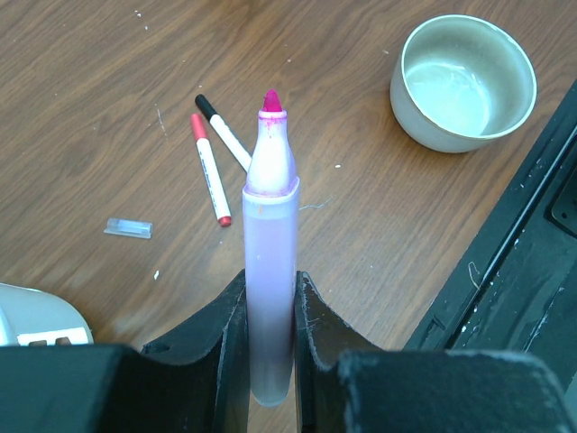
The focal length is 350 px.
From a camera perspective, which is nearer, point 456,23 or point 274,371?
point 274,371

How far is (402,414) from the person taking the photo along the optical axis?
30mm

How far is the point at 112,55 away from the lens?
0.384 meters

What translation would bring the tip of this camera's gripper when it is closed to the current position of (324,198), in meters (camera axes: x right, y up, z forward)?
(0.039, 0.047, 0.219)

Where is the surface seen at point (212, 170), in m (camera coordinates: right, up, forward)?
(-0.082, 0.049, 0.353)

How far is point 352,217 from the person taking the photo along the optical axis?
1.196 feet

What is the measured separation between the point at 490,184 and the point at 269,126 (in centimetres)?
37.8

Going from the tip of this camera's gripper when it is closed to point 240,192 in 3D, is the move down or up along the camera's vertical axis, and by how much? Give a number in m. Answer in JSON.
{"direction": "up", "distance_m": 0.052}

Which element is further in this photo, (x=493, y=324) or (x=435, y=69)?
(x=435, y=69)

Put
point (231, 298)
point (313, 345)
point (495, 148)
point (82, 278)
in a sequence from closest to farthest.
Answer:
1. point (313, 345)
2. point (231, 298)
3. point (82, 278)
4. point (495, 148)

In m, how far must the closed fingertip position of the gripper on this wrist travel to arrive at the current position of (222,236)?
0.208

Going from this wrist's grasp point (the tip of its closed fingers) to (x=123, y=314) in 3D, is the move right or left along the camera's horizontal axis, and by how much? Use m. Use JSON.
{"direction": "left", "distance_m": 0.148}

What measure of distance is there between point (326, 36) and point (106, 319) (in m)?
0.388

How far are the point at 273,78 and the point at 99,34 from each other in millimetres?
200

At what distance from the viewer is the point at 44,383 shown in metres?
0.031

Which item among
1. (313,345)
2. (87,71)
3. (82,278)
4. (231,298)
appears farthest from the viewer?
(87,71)

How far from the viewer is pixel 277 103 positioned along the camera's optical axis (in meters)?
0.089

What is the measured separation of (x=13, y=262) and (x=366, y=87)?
403mm

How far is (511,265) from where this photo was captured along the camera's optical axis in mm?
369

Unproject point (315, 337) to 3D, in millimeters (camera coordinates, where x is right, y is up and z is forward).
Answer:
(5, -27, 79)

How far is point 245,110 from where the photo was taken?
383 millimetres

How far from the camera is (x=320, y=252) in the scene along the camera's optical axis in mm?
352

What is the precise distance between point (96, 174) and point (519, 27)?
0.544m

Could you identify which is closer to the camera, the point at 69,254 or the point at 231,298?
the point at 231,298

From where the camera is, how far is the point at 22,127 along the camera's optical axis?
0.354 meters

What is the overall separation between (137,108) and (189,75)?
6.8 centimetres

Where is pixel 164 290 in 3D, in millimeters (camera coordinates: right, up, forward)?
(-122, -67, 328)
